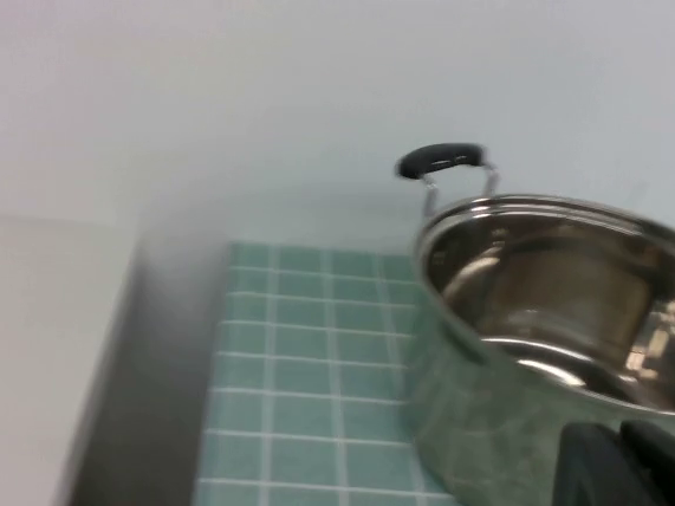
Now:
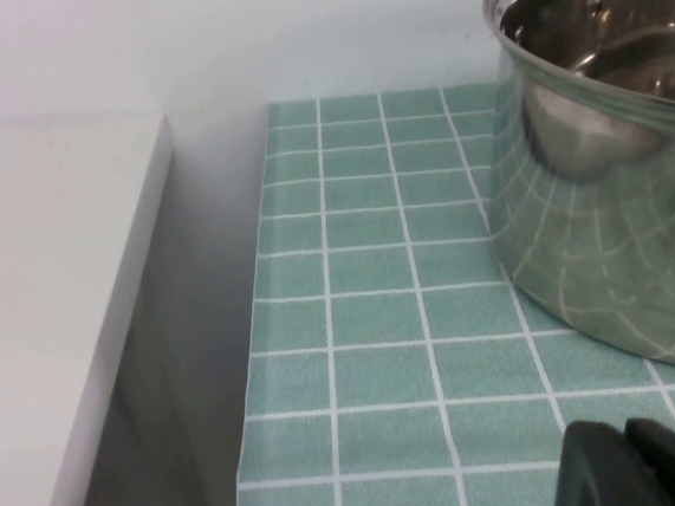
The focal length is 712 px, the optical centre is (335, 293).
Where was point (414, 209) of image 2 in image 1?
[344, 365]
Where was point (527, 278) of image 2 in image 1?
[424, 449]
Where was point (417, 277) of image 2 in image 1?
[340, 428]
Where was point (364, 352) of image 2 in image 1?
[291, 491]
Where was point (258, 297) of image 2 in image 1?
[209, 427]
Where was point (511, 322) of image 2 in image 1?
[408, 481]
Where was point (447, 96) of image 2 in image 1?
[381, 263]
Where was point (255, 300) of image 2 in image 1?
[207, 430]
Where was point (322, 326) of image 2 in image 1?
[259, 462]
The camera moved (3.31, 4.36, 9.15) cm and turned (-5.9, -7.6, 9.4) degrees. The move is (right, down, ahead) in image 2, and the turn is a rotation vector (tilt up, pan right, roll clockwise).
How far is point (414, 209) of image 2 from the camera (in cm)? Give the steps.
Same point in image 1: (344, 365)
Lens distortion: small
With the camera's turn undone = (344, 365) rotated by (5.9, 7.6, -9.4) degrees = (444, 282)
Parallax in y = 282 - 209 = 73 px
Pixels from centre = 282 - 293 = -11 px
Depth = (focal length · move down - pixels from centre · move ahead) / parallax = (712 · 4.36 - (-11) · 9.15) / 73 = (3104.32 - (-100.65)) / 73 = 3204.97 / 73 = 43.9 cm
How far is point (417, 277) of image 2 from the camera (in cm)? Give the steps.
Same point in image 1: (340, 428)
Lens distortion: small
With the camera's turn undone = (340, 428) rotated by (5.9, 7.6, -9.4) degrees = (450, 344)
Parallax in y = 344 - 277 = 67 px
Pixels from centre = 344 - 293 = 51 px
Depth = (focal length · move down - pixels from centre · move ahead) / parallax = (712 · 4.36 - 51 · 9.15) / 67 = (3104.32 - 466.65) / 67 = 2637.67 / 67 = 39.4 cm
